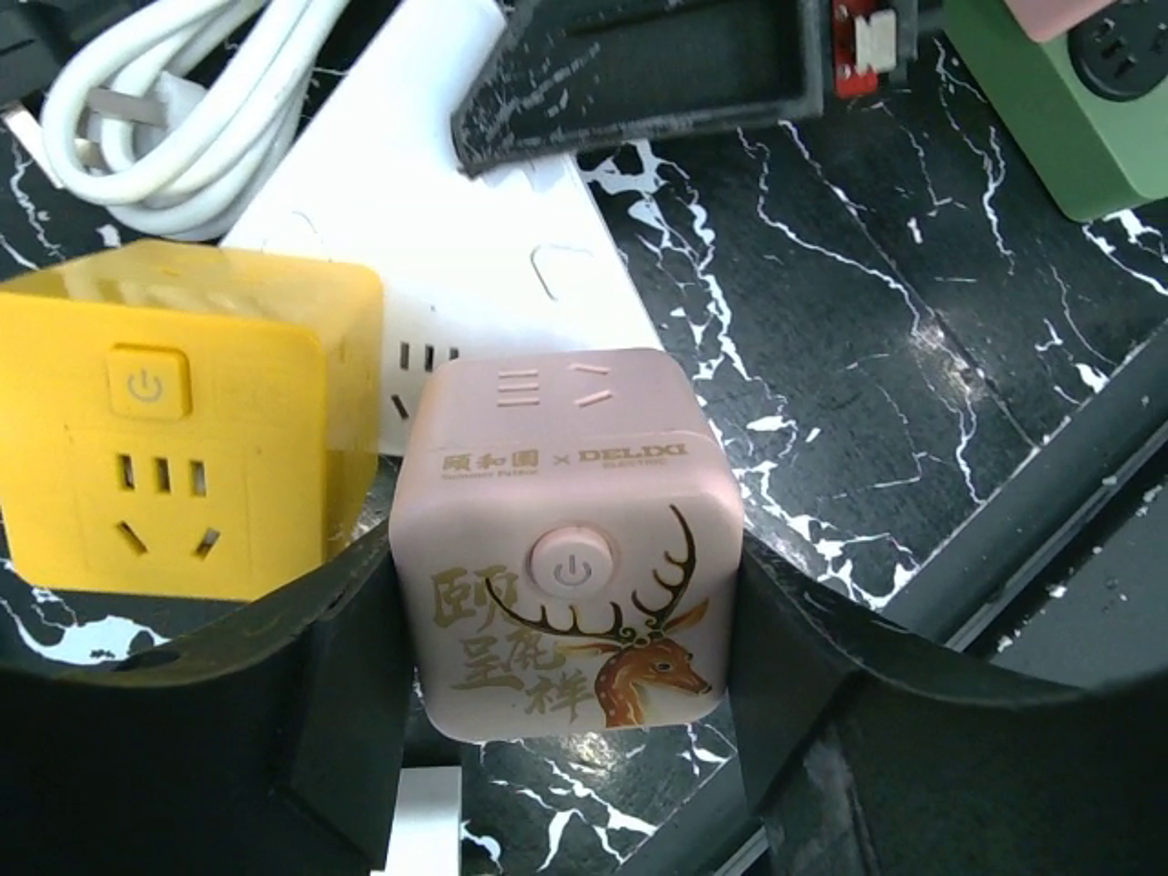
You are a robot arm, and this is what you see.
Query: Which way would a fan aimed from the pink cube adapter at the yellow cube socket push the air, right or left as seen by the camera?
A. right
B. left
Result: B.
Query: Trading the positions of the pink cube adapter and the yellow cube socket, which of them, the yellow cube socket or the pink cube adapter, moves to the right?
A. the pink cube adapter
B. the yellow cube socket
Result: B.
